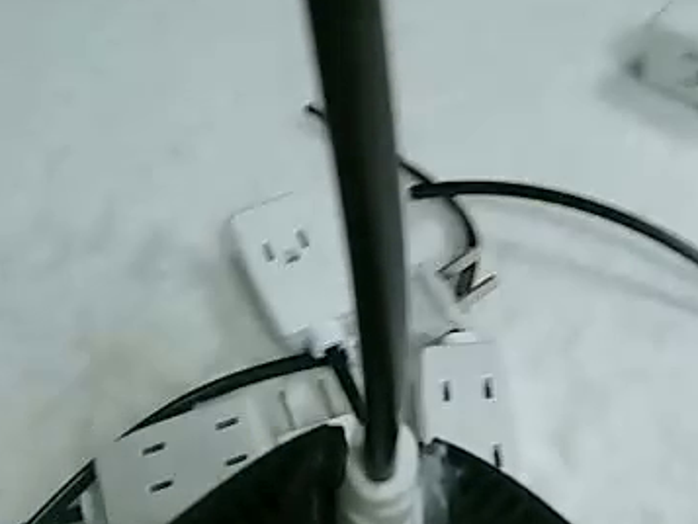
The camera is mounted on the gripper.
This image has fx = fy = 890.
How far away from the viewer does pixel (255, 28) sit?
about 15 inches
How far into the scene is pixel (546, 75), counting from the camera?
about 13 inches
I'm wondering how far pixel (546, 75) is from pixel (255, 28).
about 5 inches
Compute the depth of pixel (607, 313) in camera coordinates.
about 11 inches
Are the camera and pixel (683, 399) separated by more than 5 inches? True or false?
true
